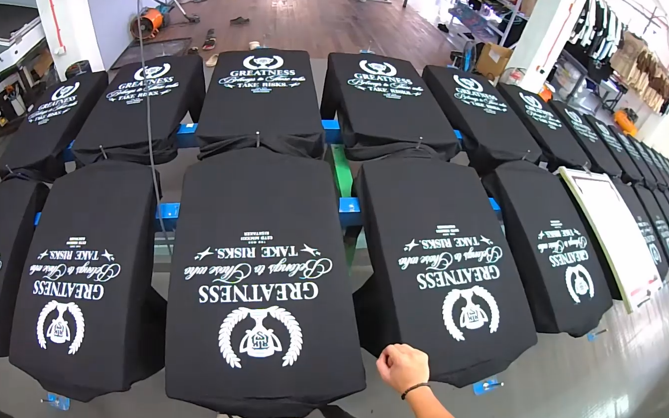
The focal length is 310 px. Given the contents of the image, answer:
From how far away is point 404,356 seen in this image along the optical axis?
0.541 meters

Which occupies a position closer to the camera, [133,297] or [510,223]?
[133,297]

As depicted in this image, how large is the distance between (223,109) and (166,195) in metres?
1.147

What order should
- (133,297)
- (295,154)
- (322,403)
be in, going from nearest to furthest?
1. (322,403)
2. (133,297)
3. (295,154)

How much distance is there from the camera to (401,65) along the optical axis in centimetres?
135.4

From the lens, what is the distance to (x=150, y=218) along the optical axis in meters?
0.725

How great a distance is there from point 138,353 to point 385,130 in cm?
97.7

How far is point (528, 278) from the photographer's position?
80.7 cm

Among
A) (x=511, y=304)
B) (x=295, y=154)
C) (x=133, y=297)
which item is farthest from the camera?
(x=295, y=154)

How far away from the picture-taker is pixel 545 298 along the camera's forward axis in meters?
0.745

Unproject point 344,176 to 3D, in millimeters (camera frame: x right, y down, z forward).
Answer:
(33, -109, 1028)

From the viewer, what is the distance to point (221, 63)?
1154 mm

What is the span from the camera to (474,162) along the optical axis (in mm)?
1154

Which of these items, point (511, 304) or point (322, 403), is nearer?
point (322, 403)

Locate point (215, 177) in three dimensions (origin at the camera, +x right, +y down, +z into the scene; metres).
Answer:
(-0.322, -0.089, 0.785)

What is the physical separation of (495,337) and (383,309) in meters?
0.302

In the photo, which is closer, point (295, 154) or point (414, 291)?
point (414, 291)

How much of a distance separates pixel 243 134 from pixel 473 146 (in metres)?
0.865

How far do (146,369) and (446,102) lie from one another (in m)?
1.438

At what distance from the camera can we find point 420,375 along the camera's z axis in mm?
527

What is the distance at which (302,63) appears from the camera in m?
1.207

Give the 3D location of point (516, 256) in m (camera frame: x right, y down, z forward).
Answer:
(0.603, 0.147, 0.871)

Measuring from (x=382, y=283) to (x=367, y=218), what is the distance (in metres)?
0.194
